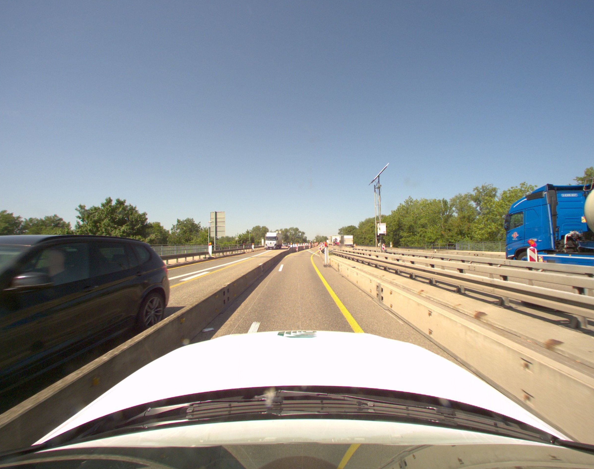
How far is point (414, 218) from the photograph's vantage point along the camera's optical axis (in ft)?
179

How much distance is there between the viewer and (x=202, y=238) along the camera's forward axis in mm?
39856

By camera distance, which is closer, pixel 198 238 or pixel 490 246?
pixel 490 246

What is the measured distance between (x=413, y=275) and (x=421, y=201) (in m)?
60.8

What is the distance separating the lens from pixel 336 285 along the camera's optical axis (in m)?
8.24

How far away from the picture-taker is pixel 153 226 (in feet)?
87.7

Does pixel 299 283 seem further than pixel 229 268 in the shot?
No

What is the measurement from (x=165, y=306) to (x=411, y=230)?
59820 mm

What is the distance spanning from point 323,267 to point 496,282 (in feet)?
27.2

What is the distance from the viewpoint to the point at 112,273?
10.1 feet

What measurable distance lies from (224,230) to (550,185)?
35.1m

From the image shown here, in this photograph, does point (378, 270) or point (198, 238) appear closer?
point (378, 270)

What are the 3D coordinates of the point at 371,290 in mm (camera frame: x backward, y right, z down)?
(-6493, 2009, 1499)

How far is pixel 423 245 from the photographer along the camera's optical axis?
1865 inches

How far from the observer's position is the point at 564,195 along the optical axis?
10.3 m

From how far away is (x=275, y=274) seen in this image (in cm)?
1143

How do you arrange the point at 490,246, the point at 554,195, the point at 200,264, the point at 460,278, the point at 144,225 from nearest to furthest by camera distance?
the point at 460,278 → the point at 554,195 → the point at 200,264 → the point at 144,225 → the point at 490,246

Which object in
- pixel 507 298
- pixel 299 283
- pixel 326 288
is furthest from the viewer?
pixel 299 283

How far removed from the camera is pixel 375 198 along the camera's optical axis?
17276 millimetres

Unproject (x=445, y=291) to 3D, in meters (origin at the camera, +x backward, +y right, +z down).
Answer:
(-6.69, 4.14, 1.57)

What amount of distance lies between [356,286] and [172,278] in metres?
5.72

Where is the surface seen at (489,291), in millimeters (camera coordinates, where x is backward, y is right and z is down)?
(-5122, 4097, 1190)

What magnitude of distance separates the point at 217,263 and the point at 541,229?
18515 millimetres
